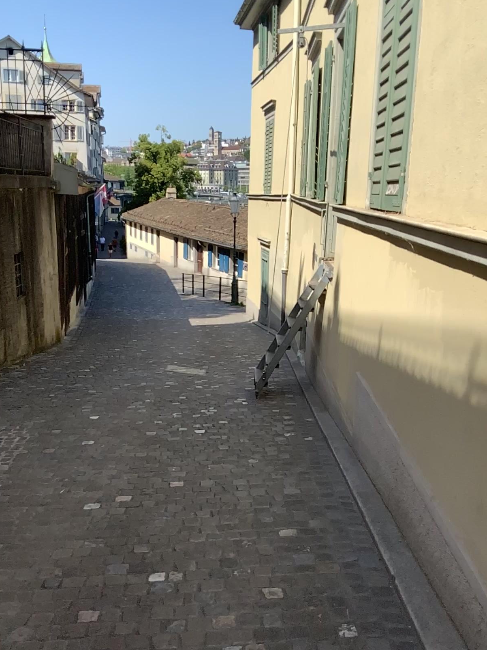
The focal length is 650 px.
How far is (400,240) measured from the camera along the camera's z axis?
11.5ft

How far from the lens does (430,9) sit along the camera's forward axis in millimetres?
3102

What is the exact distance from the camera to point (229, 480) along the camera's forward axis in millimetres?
4226

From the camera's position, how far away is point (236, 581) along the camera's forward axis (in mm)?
2870

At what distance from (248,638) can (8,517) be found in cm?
186

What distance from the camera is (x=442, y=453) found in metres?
2.67

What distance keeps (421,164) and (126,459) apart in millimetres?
2877

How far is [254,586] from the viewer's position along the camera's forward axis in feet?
9.23

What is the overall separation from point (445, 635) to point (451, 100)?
2.11 meters

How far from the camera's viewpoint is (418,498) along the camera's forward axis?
9.65 feet

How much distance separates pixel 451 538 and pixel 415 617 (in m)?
0.36

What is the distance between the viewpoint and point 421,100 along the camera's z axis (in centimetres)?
326

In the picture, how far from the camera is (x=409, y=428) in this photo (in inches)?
127

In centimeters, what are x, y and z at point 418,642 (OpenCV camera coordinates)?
(65, 117, 237)

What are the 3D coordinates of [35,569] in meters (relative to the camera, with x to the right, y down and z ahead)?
(-0.98, 1.15, 3.05)

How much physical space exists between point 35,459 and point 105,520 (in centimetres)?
138

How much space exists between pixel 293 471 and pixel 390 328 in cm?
133

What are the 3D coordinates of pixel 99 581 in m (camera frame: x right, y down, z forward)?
(-0.65, 1.15, 2.91)
